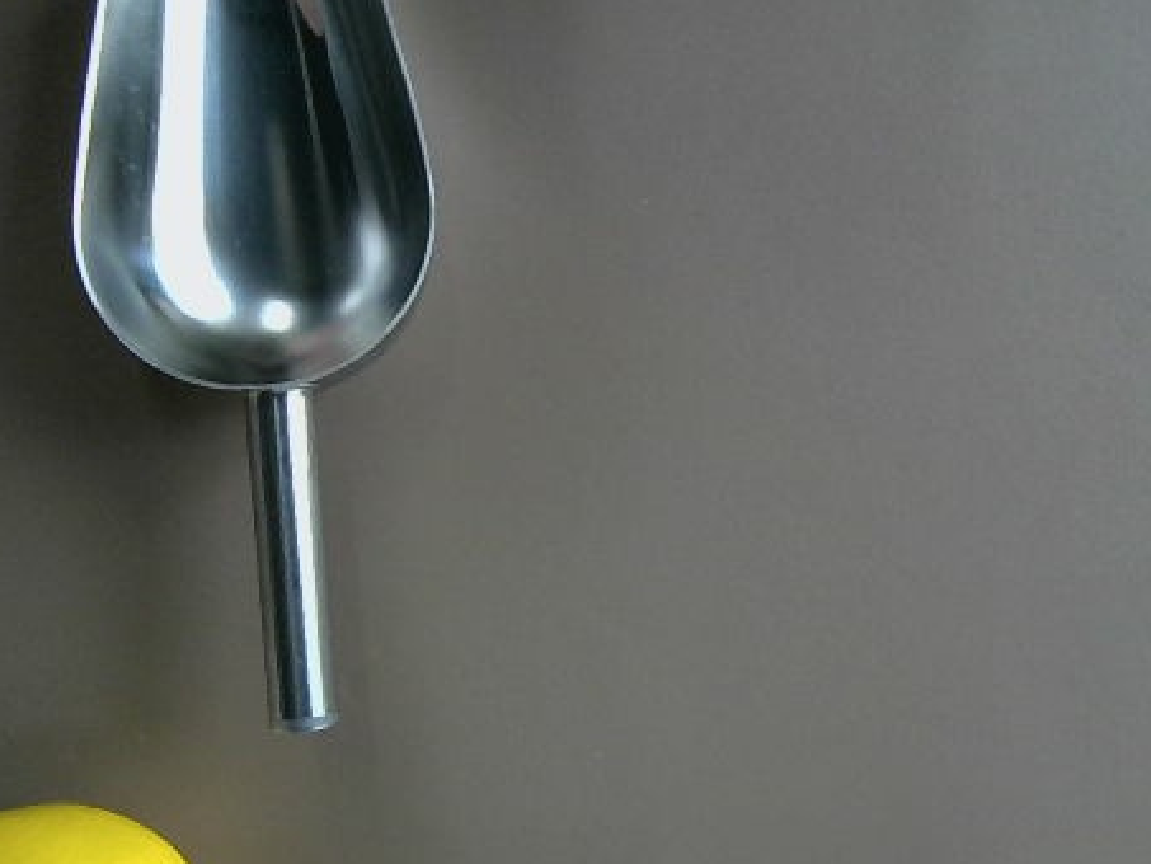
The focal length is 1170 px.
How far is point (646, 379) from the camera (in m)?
0.374
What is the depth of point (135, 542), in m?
0.371
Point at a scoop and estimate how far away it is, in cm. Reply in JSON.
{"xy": [252, 176], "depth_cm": 34.5}
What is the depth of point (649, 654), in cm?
38.7
